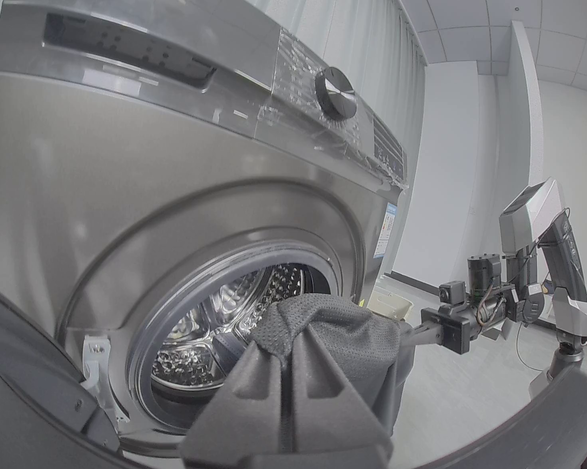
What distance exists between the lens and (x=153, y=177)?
4.53 inches

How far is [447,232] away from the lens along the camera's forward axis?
2038 mm

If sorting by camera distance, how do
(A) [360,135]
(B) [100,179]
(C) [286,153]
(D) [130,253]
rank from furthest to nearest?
1. (A) [360,135]
2. (C) [286,153]
3. (D) [130,253]
4. (B) [100,179]

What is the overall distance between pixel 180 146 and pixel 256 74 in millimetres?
80

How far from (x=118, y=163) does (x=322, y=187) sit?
0.639ft

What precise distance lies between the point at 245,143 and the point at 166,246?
4.04 inches

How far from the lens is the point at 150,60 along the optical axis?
0.083 meters

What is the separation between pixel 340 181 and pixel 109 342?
0.292 metres

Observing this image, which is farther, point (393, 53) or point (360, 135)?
point (393, 53)

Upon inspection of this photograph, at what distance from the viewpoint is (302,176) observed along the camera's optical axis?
20.3 cm

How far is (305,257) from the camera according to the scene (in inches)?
9.96

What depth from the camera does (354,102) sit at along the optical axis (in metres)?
0.203

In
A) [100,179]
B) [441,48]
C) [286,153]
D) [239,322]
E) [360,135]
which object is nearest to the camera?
[100,179]

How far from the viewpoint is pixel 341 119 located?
0.200m

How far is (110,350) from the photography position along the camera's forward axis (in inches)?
5.02

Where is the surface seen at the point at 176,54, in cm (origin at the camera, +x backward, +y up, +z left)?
(-8.9, 11.4, 7.4)

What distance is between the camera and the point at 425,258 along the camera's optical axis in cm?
218.9

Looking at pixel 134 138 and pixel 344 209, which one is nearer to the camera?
pixel 134 138

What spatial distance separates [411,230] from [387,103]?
1488 mm

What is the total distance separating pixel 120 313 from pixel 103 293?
0.078 feet

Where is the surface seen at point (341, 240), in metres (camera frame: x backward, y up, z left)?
(-0.310, -0.009, -0.072)

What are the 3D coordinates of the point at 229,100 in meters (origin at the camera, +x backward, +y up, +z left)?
(-0.128, 0.098, 0.047)
